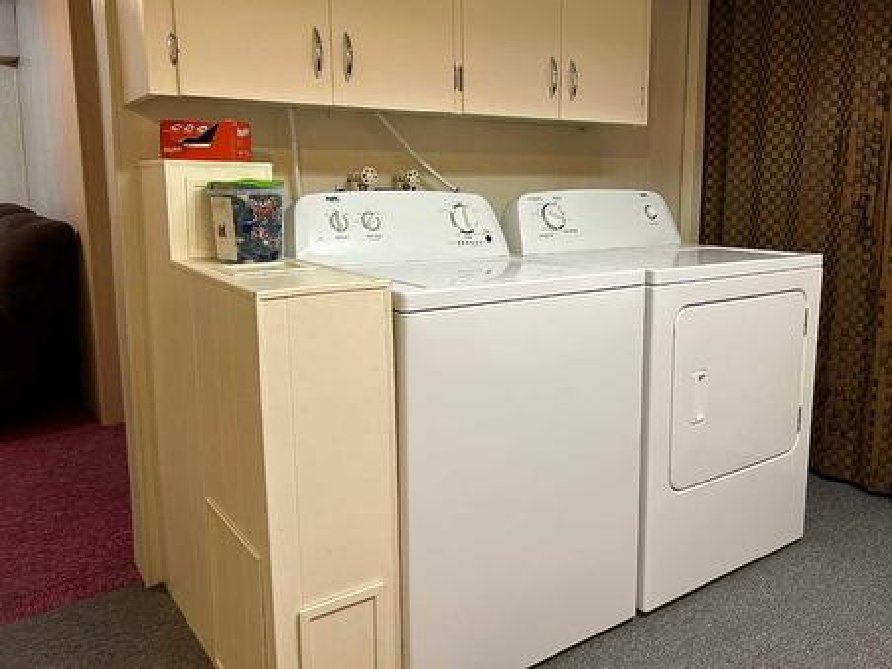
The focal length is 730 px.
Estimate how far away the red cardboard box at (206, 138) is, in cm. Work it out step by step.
Endpoints: (159, 140), (252, 141)
Physical size ≈ 22.2 cm
Size in the image = √((252 − 159)² + (141 − 140)²) = 93 px
Depth = focal length × physical size ÷ size in the image = 730 × 22.2 ÷ 93 = 174.3 cm
